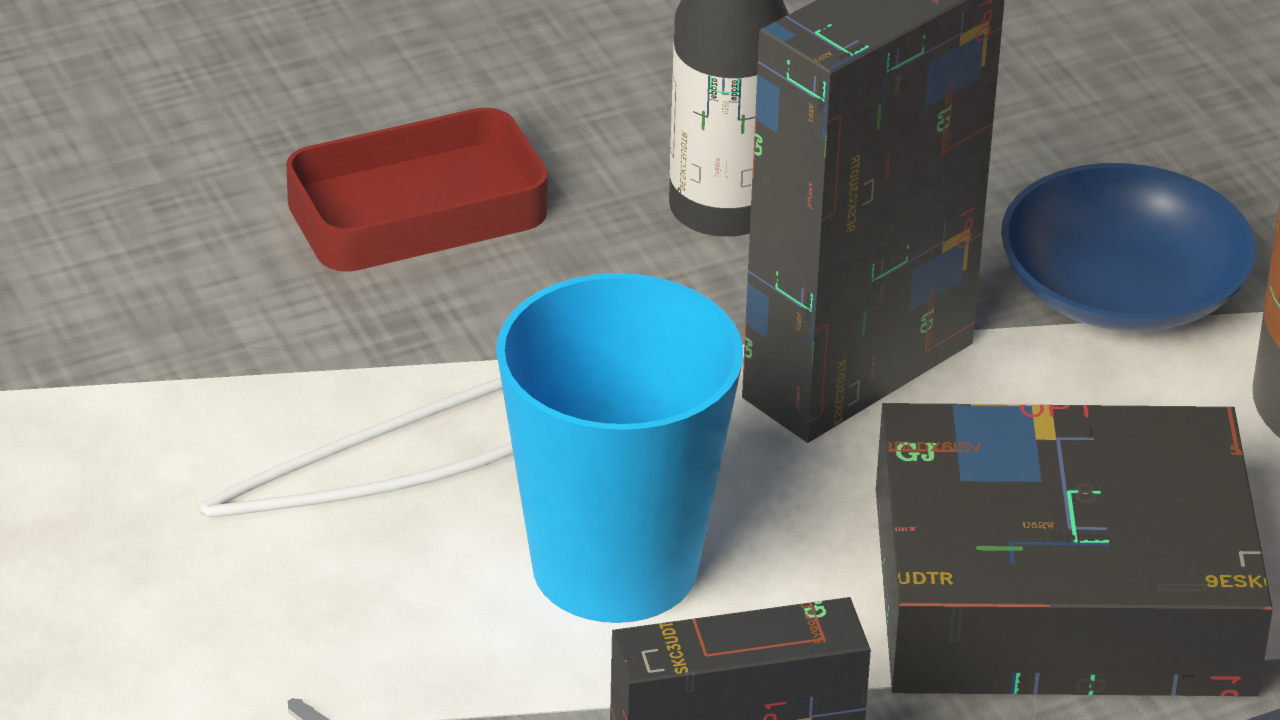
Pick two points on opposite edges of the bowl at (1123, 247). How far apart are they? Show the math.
Actual size ≈ 10.2 cm
Endpoints: (1004, 247), (1255, 247)
Apparent size = 1255 − 1004 = 251 px
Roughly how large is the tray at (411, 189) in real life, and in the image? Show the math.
Actual size ≈ 10.6 cm
Endpoints: (294, 217), (540, 160)
Apparent size = √((540 − 294)² + (217 − 160)²) = 253 px
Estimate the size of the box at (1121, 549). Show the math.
Actual size ≈ 13.9 cm
Endpoints: (880, 548), (1261, 551)
Apparent size = √((1261 − 880)² + (551 − 548)²) = 381 px
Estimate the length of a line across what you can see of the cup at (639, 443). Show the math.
Actual size ≈ 7.8 cm
Endpoints: (515, 464), (727, 429)
Apparent size = √((727 − 515)² + (464 − 429)²) = 215 px
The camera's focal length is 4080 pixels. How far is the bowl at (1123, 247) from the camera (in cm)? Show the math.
Distance = focal length × actual size ÷ apparent size = 4080 × 10.2 ÷ 251 = 165.8 cm
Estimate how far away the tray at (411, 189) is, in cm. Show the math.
Distance = focal length × actual size ÷ apparent size = 4080 × 10.6 ÷ 253 = 170.9 cm
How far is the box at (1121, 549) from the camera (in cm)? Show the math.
Distance = focal length × actual size ÷ apparent size = 4080 × 13.9 ÷ 381 = 148.9 cm
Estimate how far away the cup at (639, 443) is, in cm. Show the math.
Distance = focal length × actual size ÷ apparent size = 4080 × 7.8 ÷ 215 = 148.0 cm
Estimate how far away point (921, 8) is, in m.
1.514
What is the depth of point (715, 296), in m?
1.666
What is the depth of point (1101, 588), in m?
1.467
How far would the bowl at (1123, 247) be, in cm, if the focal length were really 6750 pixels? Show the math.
Distance = focal length × actual size ÷ apparent size = 6750 × 10.2 ÷ 251 = 274.3 cm
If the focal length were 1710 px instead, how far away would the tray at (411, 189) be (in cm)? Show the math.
Distance = focal length × actual size ÷ apparent size = 1710 × 10.6 ÷ 253 = 71.6 cm
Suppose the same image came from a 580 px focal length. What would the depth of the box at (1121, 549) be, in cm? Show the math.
Distance = focal length × actual size ÷ apparent size = 580 × 13.9 ÷ 381 = 21.2 cm
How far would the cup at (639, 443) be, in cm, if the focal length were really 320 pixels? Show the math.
Distance = focal length × actual size ÷ apparent size = 320 × 7.8 ÷ 215 = 11.6 cm
